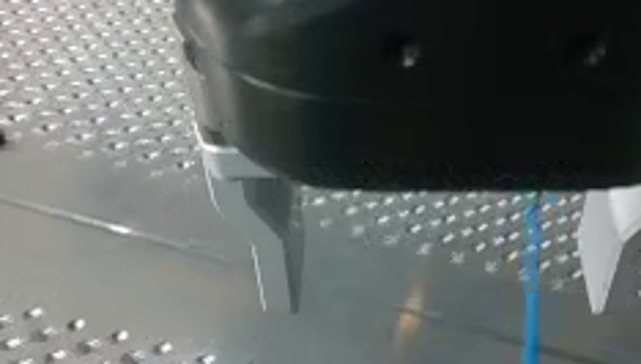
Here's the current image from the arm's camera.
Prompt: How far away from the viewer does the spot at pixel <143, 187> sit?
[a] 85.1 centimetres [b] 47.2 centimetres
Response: b

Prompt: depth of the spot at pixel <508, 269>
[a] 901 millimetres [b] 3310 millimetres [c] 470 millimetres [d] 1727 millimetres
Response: c

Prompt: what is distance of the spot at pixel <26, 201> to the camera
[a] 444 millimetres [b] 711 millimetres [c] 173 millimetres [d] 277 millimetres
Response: a

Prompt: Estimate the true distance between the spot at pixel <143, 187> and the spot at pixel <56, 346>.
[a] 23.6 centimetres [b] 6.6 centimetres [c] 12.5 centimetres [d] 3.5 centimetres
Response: c

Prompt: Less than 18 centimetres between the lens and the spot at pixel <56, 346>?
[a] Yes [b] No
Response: b

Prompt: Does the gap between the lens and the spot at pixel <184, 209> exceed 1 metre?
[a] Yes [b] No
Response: b

